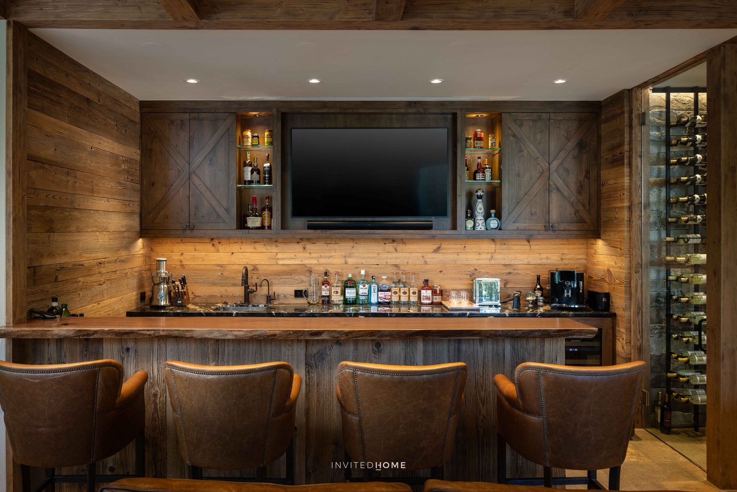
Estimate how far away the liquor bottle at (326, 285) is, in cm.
421.1
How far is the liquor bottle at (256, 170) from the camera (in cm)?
414.1
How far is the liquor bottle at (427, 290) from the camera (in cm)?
422.3
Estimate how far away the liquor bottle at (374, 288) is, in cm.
424.6
